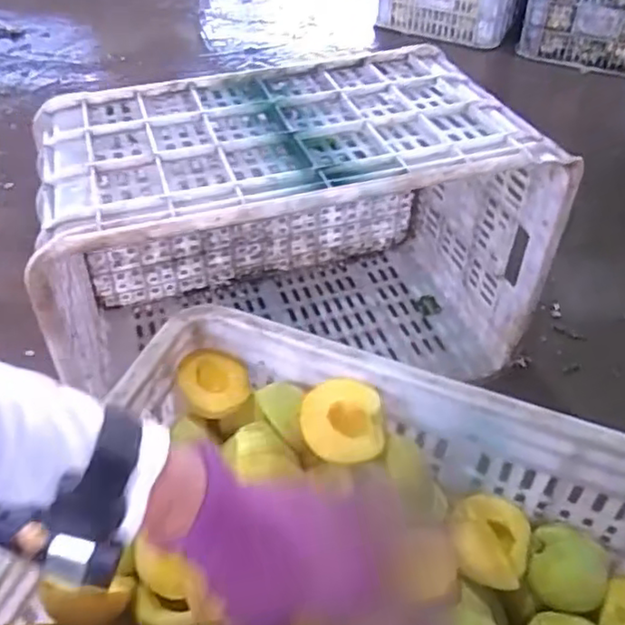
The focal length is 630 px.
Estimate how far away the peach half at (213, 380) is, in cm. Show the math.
Opposite edges: (175, 384), (250, 384)
True size ≈ 6.6 cm
Size in the image = 250 - 175 = 75 px
Distance = focal length * true size / size in the image = 630 * 6.6 / 75 = 55.4 cm
